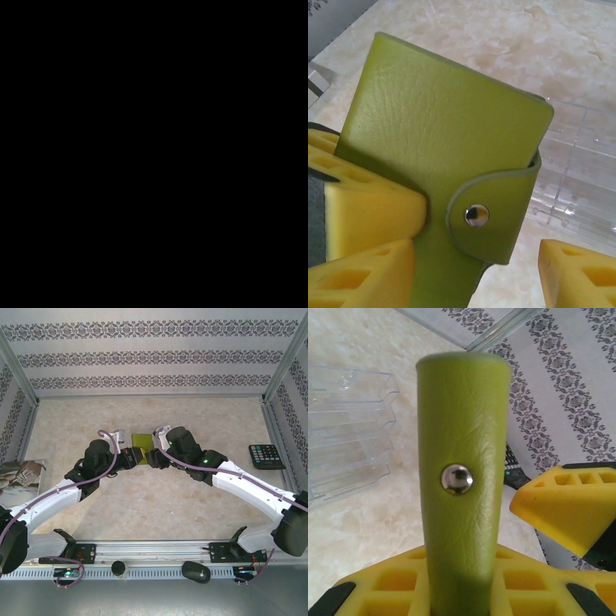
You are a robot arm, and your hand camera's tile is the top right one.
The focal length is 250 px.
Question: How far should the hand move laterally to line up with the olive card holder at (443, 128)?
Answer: left 1.3 cm

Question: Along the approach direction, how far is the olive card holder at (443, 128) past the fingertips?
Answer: approximately 2.5 cm

